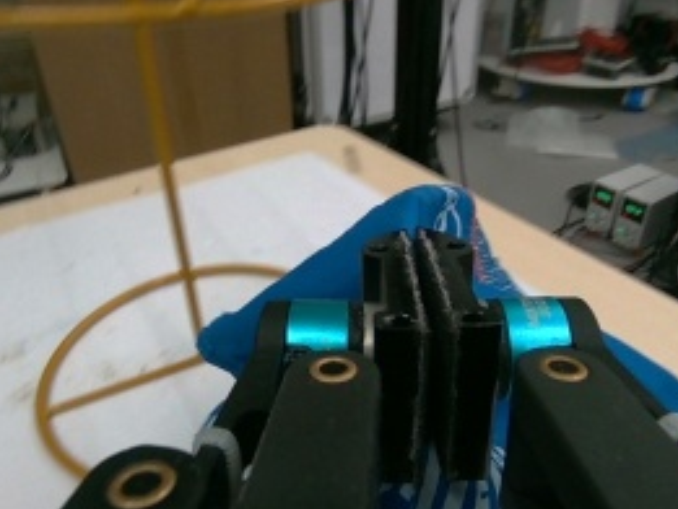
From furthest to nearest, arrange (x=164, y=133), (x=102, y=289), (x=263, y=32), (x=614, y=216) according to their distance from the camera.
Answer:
(x=263, y=32), (x=614, y=216), (x=102, y=289), (x=164, y=133)

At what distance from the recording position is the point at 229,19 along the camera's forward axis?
69.63 inches

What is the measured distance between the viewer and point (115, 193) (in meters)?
0.503

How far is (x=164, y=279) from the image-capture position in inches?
13.63

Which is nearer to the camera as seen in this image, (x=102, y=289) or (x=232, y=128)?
(x=102, y=289)

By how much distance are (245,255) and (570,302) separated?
303 millimetres

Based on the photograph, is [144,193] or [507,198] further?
[507,198]

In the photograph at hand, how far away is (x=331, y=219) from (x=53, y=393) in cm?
21.2

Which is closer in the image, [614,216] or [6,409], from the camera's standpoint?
[6,409]

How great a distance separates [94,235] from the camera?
0.404 m

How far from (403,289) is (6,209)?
483 millimetres

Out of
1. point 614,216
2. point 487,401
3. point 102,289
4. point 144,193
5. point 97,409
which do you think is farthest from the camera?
point 614,216

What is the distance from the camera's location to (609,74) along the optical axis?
2.531m

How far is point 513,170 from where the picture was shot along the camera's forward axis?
2057mm

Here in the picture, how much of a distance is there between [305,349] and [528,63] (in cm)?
289.5

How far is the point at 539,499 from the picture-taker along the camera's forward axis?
6.8 cm

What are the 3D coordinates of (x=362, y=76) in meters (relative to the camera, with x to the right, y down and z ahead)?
(0.050, -0.375, 1.191)

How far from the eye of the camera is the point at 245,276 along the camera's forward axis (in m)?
0.352

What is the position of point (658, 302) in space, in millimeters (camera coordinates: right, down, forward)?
(193, 29, 335)

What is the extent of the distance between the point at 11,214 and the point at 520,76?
254.4cm

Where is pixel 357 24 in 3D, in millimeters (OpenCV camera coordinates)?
(37, -462, 1137)

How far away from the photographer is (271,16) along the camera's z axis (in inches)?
71.67

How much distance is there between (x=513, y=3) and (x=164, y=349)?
2.922 m
